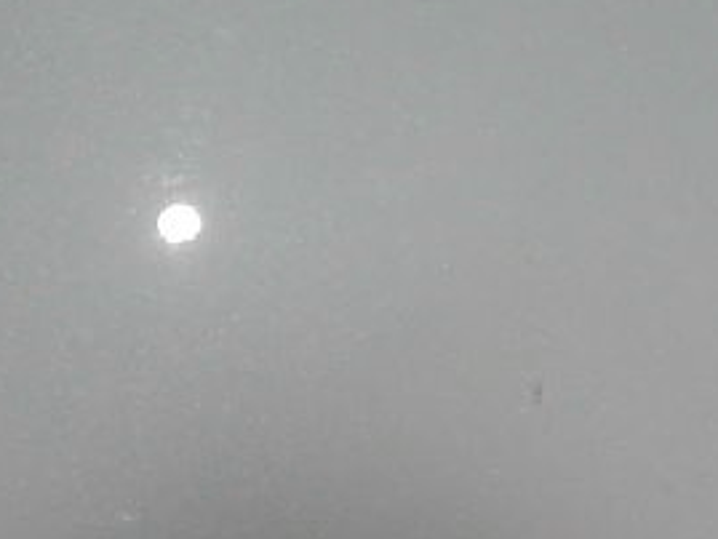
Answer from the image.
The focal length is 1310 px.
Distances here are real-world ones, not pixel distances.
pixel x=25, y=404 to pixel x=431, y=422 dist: 12.0 cm
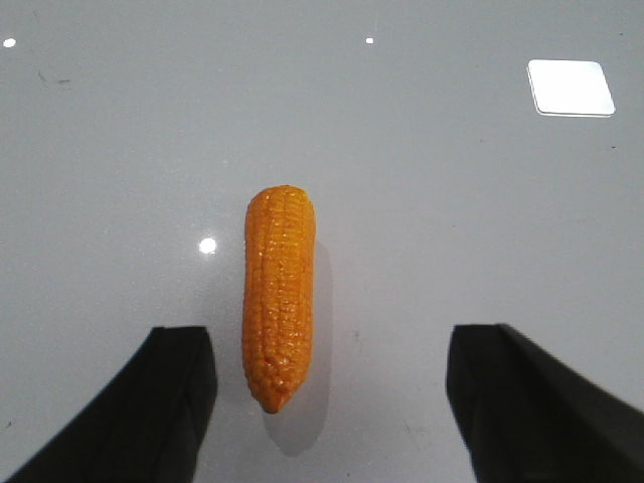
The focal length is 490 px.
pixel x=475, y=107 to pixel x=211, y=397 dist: 36.5 cm
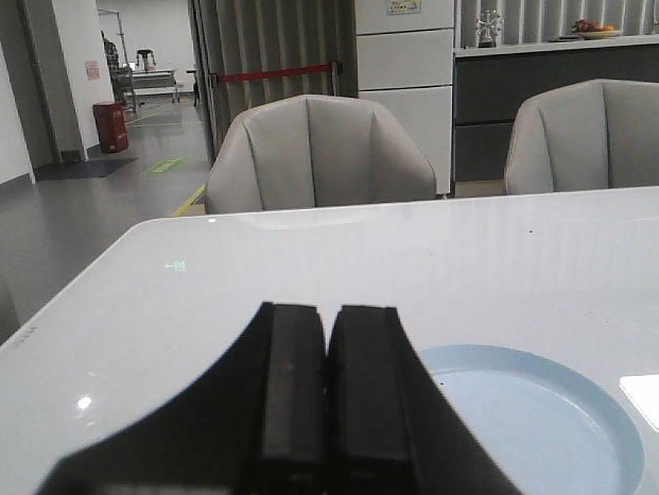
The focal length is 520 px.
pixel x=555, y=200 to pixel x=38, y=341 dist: 76.3 cm
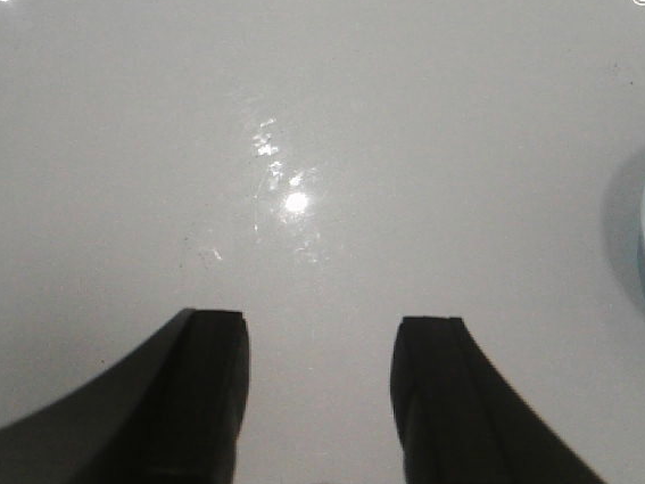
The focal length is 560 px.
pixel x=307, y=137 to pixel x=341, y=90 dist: 5.1 cm
